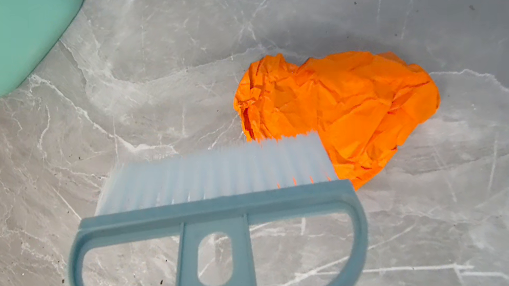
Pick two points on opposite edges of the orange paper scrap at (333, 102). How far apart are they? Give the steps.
True size ≈ 11.0 cm
Opposite edges: (250, 66), (408, 136)
Size in pixels = √((408 - 250)² + (136 - 66)²) = 173 px
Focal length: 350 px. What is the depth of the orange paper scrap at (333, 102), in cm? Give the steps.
Distance from the camera = focal length × true size / size in pixels = 350 × 11.0 / 173 = 22.3 cm
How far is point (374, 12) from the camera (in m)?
0.24
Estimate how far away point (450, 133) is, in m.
0.21
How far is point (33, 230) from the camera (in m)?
0.34
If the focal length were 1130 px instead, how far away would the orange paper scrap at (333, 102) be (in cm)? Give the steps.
Distance from the camera = focal length × true size / size in pixels = 1130 × 11.0 / 173 = 71.8 cm
